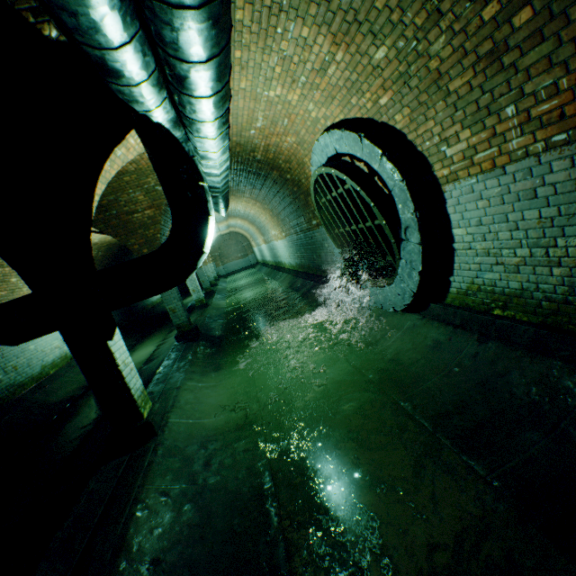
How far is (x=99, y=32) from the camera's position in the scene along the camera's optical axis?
2.09m

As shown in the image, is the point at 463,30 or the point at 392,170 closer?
the point at 463,30

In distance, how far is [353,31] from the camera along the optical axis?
3.04 m

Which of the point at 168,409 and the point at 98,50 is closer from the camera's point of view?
the point at 98,50

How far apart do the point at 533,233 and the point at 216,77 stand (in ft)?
10.5

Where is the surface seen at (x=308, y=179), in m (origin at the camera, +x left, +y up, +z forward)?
(-0.51, 2.71, 7.19)

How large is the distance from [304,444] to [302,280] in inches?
349

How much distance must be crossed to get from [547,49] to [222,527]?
461cm

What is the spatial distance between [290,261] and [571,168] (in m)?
12.5

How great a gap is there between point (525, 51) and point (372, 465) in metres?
3.76

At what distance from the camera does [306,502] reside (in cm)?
275

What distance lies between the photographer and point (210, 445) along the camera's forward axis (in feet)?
12.4

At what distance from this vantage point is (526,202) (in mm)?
2654

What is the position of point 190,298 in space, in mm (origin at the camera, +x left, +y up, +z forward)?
(8773, -930, 25875)

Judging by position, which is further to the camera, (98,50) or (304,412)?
(304,412)

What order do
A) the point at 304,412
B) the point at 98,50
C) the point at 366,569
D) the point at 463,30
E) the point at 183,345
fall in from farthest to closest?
1. the point at 183,345
2. the point at 304,412
3. the point at 463,30
4. the point at 98,50
5. the point at 366,569

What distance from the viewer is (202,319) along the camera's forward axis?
11.0 metres

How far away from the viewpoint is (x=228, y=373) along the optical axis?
5.99 m

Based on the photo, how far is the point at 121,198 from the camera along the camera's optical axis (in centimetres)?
702

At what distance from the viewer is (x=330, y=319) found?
707 centimetres

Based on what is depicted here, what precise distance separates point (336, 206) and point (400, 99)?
2.18 meters

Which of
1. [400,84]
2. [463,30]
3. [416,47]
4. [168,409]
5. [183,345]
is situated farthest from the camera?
[183,345]

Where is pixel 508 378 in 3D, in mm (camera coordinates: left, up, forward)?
(-2279, -933, 2971)
